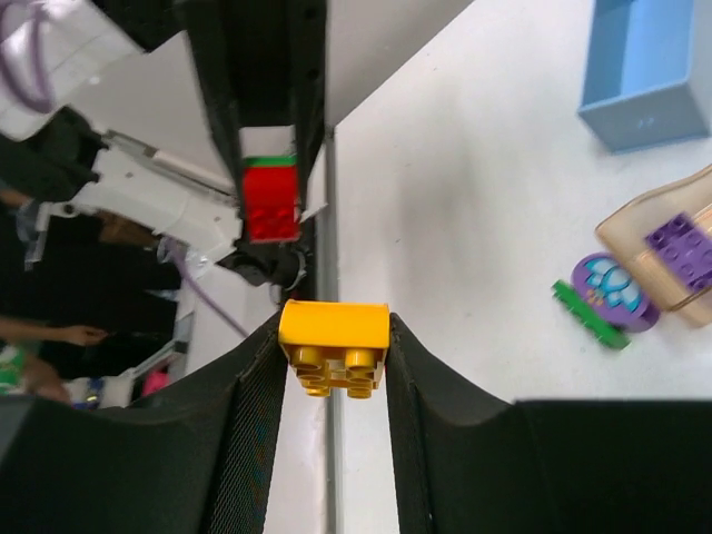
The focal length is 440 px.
Say which is nearer to the lens: the light blue bin @ (656, 61) or point (463, 51). Reply in plain English. Answer: Going with the light blue bin @ (656, 61).
Say which is nearer to the lens: point (59, 188) or point (322, 264). Reply in plain English. Answer: Going with point (59, 188).
Say which is nearer to the lens: point (325, 454) or point (672, 377). Reply in plain English. Answer: Going with point (672, 377).
